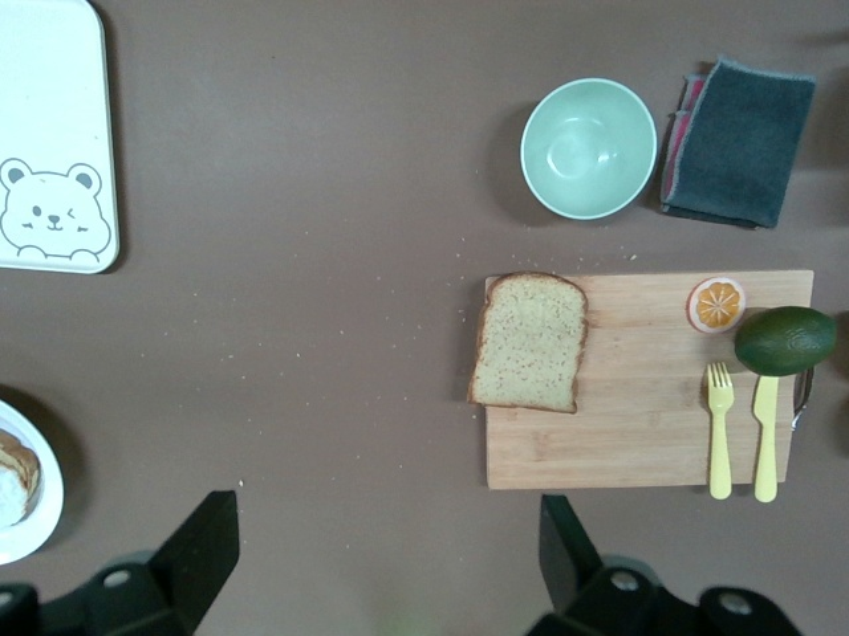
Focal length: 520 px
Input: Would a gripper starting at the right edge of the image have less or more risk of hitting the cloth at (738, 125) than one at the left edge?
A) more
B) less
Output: A
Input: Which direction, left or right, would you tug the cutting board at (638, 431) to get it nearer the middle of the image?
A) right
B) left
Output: B
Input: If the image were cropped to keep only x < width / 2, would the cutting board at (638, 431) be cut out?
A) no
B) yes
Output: B
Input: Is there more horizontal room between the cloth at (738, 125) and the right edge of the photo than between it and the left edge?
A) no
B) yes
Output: A
